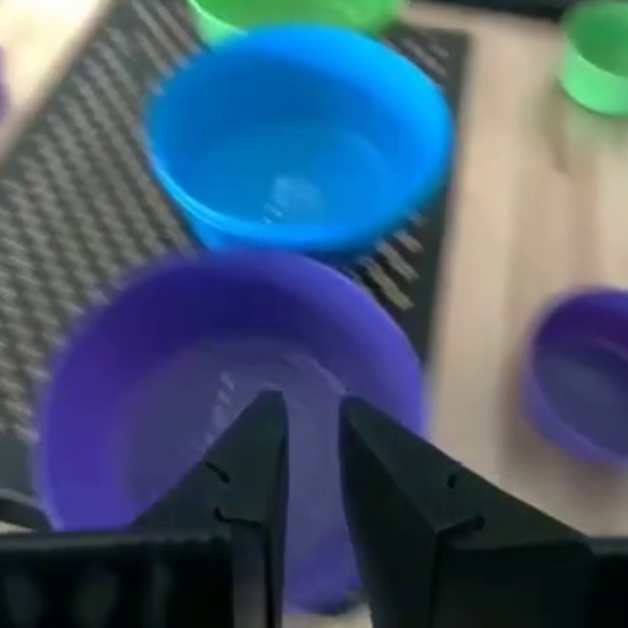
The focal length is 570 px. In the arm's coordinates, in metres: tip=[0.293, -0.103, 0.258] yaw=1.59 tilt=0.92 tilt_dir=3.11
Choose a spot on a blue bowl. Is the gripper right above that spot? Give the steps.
Blue bowl: pixel (297, 142)
Spot straight below the gripper: (253, 588)
Error right in the picture ≈ 0.010 m
Error up in the picture ≈ 0.179 m
Picture right, in the arm's axes = (cos(yaw), sin(yaw)) = (cos(1.59), sin(1.59)) = (-0.019, 1.000)
Picture up, in the arm's axes = (-sin(yaw), cos(yaw)) = (-1.000, -0.019)
Move = error right * picture right + error up * picture up = 0.010 * (-0.019, 1.000) + 0.179 * (-1.000, -0.019) = (-0.179, 0.007) m
New position = tip + move = (0.293, -0.103) + (-0.179, 0.007) = (0.114, -0.096) m
Distance to move = sqrt((-0.179)^2 + 0.007^2) = 0.179 m
Lined up (within 0.02 m)? 0.179 >= 0.02, so no
